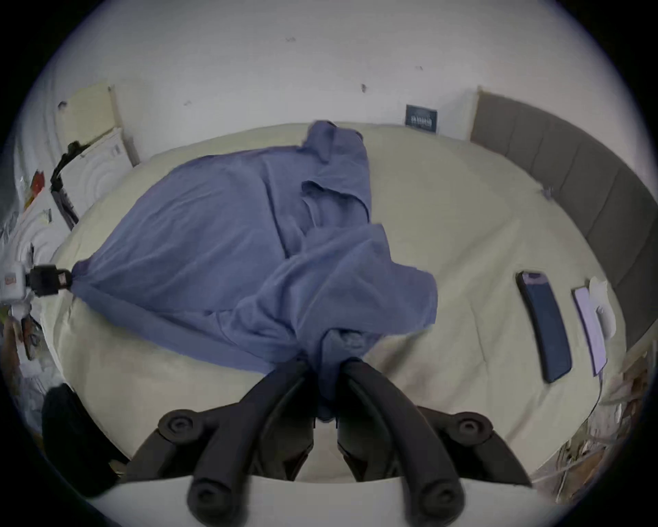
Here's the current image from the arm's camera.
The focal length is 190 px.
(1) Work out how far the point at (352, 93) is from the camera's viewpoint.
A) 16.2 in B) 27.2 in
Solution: B)
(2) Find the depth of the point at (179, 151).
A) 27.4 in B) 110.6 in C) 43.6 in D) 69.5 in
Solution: A)
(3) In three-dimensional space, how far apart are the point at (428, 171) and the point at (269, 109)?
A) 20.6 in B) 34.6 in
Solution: B)
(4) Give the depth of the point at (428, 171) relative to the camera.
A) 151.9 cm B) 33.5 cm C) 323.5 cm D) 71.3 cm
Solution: B)
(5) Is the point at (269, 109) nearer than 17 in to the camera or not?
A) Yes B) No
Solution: B)
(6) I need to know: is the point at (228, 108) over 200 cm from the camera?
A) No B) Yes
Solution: A)
